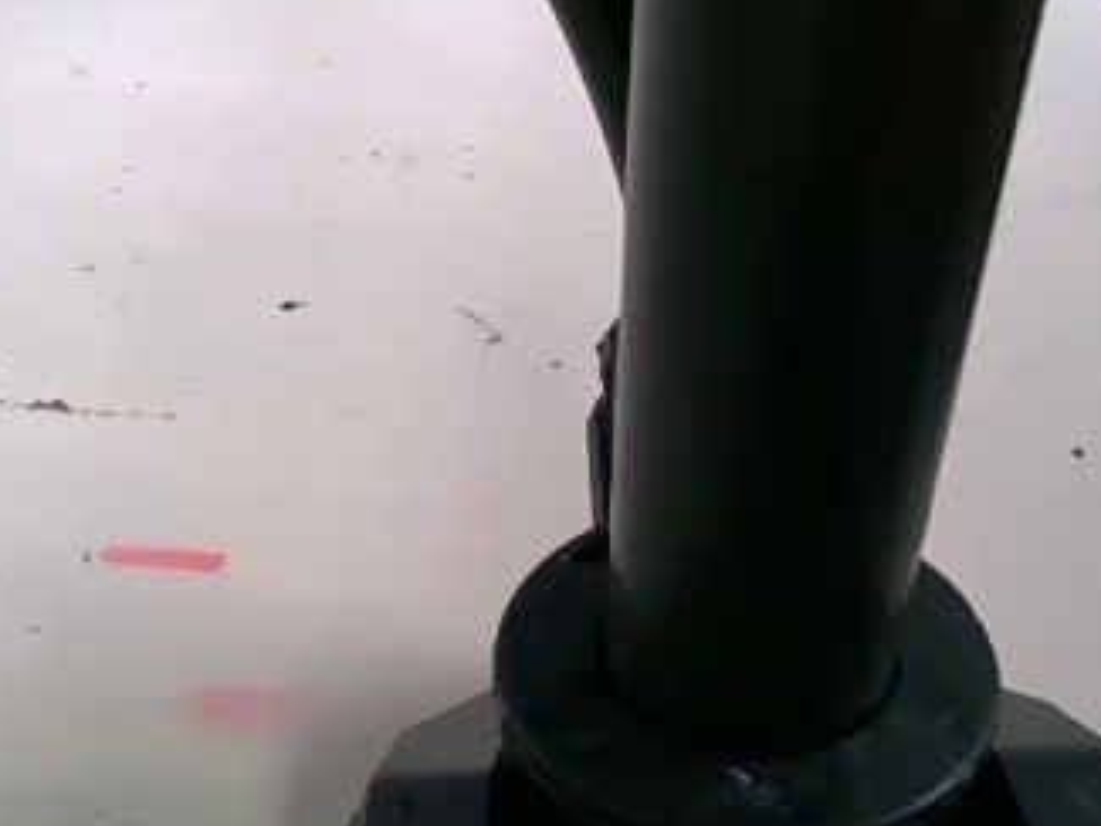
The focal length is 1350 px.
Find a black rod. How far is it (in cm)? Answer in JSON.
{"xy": [821, 275], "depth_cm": 5.7}
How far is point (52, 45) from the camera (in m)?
0.18
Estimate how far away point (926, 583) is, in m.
0.08
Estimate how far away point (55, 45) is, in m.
0.18
